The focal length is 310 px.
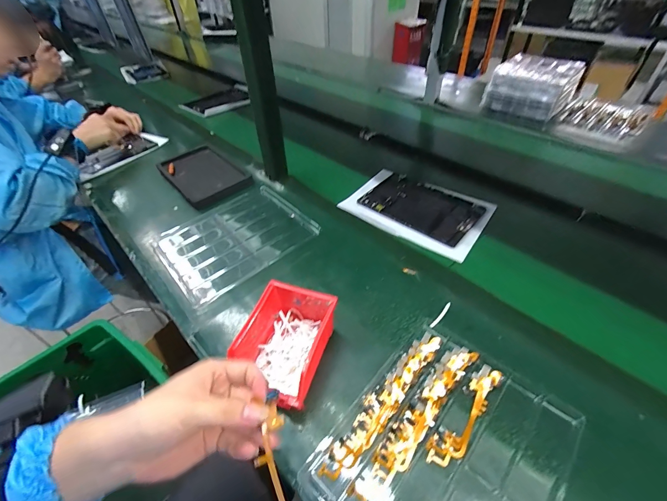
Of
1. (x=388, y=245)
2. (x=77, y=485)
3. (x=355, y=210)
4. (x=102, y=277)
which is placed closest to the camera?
(x=77, y=485)

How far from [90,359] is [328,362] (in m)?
0.620

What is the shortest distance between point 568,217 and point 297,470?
742 millimetres

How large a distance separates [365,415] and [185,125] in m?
1.229

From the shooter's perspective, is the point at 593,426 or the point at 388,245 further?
the point at 388,245

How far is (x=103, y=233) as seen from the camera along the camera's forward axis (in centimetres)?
100.6

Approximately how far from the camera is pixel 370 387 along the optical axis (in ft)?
1.355

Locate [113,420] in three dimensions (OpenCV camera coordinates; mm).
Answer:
(-174, 134, 247)

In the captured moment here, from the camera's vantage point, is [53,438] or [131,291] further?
[131,291]

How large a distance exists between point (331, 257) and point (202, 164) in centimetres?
51.0

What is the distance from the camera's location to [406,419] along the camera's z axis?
38.1 cm

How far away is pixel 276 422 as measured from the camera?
0.800 ft

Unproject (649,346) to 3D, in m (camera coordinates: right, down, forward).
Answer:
(0.445, 0.135, 0.442)

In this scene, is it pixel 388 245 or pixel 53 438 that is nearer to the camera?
pixel 53 438

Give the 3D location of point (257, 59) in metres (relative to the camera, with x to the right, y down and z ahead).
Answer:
(-0.158, -0.397, 0.650)

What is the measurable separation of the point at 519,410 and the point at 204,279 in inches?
20.65

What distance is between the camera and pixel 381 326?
0.483 m

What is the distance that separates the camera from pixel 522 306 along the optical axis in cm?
49.4

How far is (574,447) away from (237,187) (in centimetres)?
75.2

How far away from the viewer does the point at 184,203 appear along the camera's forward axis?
74.1 centimetres

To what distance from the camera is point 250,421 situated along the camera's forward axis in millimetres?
247

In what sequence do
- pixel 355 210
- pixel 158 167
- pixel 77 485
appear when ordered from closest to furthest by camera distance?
pixel 77 485 → pixel 355 210 → pixel 158 167

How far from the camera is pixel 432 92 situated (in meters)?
1.142
